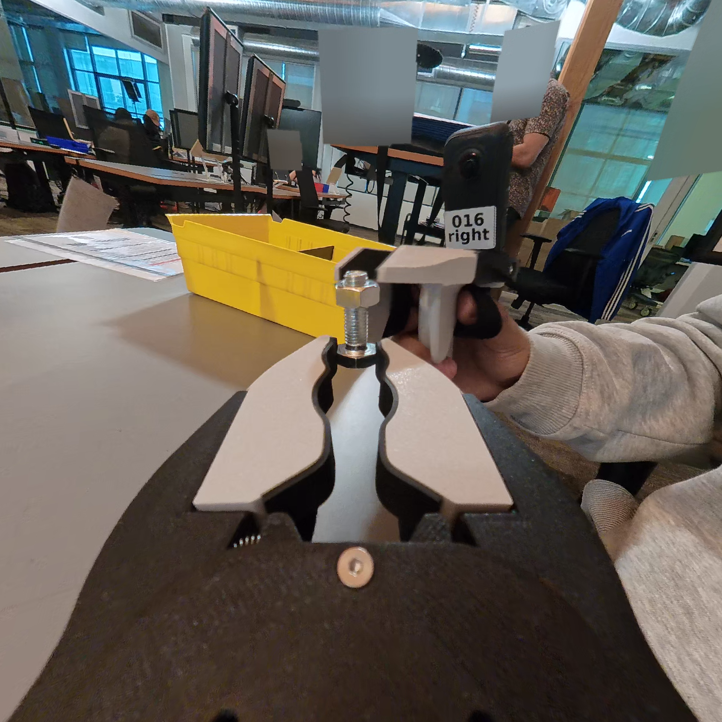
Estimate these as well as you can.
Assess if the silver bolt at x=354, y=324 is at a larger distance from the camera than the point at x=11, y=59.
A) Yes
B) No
B

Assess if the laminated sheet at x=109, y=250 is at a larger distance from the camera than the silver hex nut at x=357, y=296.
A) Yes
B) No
A

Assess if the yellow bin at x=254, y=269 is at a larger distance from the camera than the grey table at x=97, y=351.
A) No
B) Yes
B

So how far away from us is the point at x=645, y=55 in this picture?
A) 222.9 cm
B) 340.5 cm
B

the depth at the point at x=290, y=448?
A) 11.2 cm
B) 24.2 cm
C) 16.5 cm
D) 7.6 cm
D

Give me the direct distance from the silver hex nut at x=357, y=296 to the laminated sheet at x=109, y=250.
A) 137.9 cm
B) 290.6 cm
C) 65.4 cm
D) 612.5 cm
C

